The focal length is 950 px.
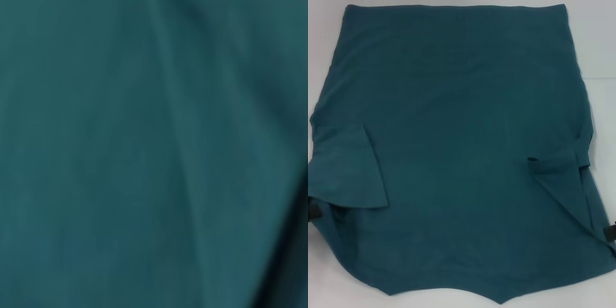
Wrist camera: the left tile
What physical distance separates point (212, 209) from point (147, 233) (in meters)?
0.022

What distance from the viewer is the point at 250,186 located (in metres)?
0.244

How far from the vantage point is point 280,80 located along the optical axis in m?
0.243

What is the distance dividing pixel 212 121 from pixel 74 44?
56 mm

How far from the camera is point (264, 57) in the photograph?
24.8 cm

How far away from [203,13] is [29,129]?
0.065 meters

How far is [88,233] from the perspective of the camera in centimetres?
27.0

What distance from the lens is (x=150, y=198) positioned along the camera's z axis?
0.262 meters

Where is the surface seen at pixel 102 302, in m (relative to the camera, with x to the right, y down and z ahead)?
(-0.014, 0.041, 0.264)

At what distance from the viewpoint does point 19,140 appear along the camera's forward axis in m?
0.288

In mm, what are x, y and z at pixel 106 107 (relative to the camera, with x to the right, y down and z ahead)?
(-14, -13, 273)

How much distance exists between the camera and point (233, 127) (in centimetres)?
24.8

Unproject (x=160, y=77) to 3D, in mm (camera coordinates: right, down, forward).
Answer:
(2, -21, 265)

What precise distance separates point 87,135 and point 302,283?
0.076 m

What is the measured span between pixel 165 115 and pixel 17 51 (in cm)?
6.1

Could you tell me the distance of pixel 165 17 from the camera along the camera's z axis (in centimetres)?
26.6

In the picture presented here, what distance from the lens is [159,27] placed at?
0.876 feet
